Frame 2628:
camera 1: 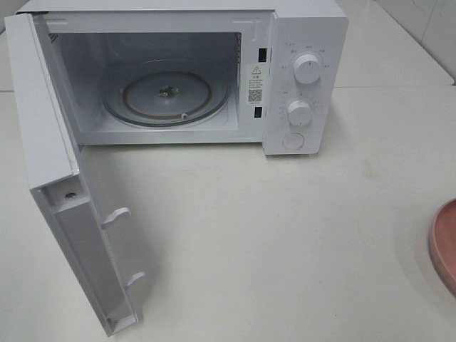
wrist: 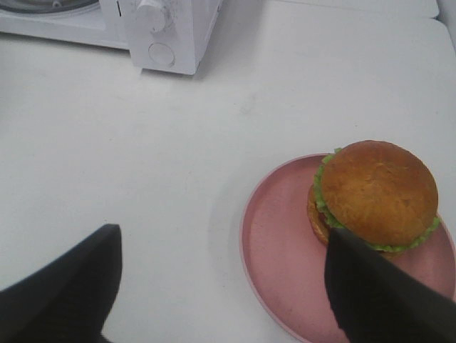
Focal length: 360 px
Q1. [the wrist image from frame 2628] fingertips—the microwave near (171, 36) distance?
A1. 39.9 centimeters.

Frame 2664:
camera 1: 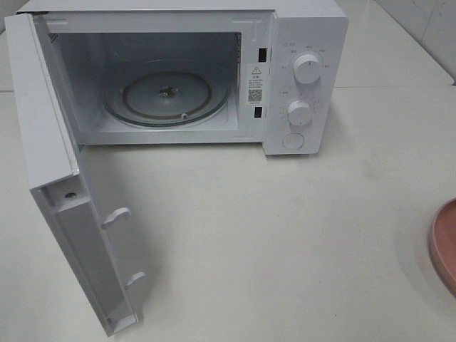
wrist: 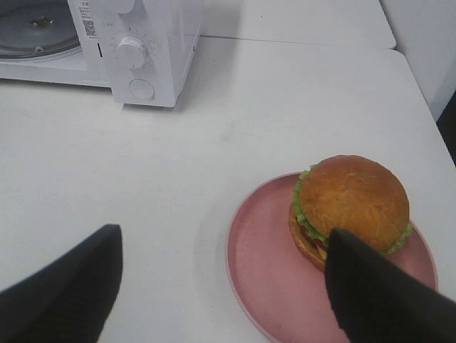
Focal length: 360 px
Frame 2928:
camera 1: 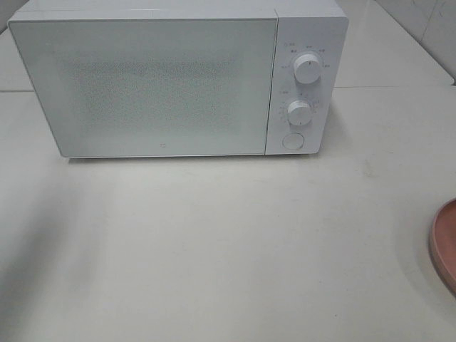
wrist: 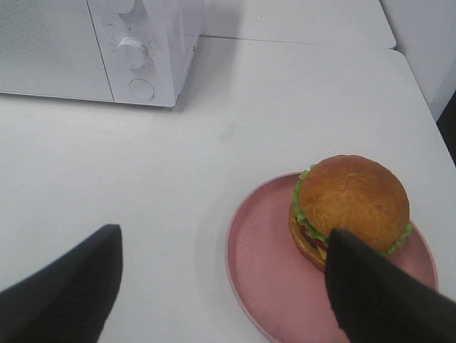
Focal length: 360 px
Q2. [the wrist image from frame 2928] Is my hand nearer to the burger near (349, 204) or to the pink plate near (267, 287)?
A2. The burger.

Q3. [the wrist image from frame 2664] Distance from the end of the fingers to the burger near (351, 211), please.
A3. 22.4 centimeters.

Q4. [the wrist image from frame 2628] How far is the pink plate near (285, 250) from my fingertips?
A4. 26.1 centimeters.

